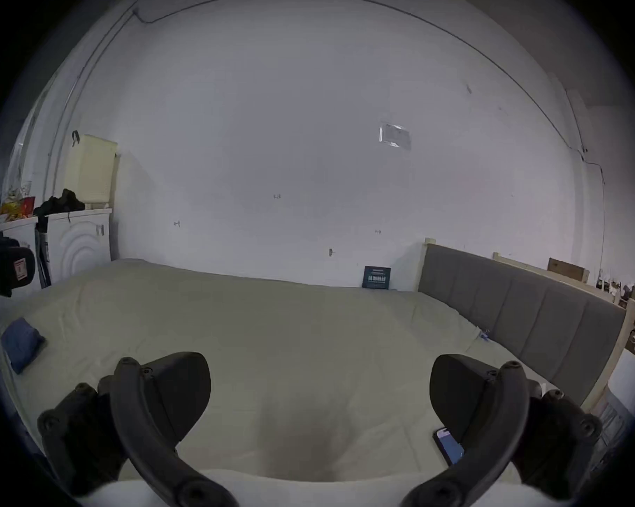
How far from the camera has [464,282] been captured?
28.65 inches

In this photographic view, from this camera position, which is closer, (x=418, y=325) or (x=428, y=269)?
(x=418, y=325)

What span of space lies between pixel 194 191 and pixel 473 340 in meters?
1.541

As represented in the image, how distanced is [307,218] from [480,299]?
946mm

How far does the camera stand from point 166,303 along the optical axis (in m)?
0.588

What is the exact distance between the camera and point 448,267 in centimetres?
86.2

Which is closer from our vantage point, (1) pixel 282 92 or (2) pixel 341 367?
(2) pixel 341 367

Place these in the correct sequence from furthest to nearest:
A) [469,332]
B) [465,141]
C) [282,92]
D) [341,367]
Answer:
1. [465,141]
2. [282,92]
3. [469,332]
4. [341,367]

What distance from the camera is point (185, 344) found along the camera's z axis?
1.372 feet

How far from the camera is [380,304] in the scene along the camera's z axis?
871 mm

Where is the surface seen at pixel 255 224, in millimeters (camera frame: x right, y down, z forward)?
(-347, -166, 1081)

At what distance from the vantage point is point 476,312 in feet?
2.031

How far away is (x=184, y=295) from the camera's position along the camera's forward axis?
690mm

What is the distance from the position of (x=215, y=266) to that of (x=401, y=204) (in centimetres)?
118.4

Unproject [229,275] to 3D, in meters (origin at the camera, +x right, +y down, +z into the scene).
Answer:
(-0.494, 0.121, 1.036)

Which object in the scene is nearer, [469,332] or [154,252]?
[469,332]

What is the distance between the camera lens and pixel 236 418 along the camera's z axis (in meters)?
0.257

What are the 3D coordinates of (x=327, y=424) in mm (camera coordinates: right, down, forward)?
(16, 315, 277)

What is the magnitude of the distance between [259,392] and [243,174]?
105.4 centimetres

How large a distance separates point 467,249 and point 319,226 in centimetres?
113.0

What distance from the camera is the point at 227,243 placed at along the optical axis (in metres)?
1.084

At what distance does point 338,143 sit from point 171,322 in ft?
3.820

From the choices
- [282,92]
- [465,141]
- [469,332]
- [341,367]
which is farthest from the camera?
[465,141]
